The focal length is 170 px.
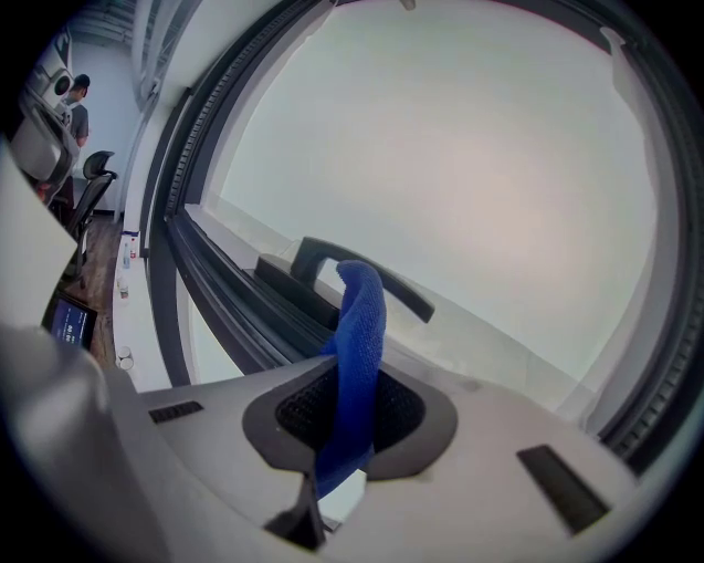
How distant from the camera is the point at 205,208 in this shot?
0.970 feet

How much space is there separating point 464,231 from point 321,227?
0.449 ft

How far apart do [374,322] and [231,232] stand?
286mm

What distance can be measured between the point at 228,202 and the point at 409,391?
37.1 cm

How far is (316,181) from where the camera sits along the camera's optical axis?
0.552ft

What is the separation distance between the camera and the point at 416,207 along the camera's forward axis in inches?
5.09

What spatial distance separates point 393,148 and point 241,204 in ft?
0.808

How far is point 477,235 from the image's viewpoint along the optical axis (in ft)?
0.365

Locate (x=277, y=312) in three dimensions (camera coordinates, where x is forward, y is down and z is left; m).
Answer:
(0.133, 0.026, 0.062)

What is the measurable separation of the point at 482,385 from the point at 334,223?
22.2 cm

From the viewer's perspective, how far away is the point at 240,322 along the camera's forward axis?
12.7cm

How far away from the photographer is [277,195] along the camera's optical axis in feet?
0.640

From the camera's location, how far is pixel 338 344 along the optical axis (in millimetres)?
93

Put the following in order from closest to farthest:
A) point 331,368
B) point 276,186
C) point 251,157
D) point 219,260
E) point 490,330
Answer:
1. point 331,368
2. point 490,330
3. point 219,260
4. point 276,186
5. point 251,157

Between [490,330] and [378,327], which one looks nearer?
[378,327]

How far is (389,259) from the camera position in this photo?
0.144 meters

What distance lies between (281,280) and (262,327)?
46 mm

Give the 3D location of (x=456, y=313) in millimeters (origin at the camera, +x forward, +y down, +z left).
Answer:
(125, 27, -87)

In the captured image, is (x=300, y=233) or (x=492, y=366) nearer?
(x=492, y=366)

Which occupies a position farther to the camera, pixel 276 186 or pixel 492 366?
pixel 276 186

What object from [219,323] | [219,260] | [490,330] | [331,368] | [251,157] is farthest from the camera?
[251,157]

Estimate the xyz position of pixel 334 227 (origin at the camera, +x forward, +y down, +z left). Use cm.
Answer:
(16.4, -5.5, 1.8)

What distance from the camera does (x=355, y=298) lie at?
103 millimetres
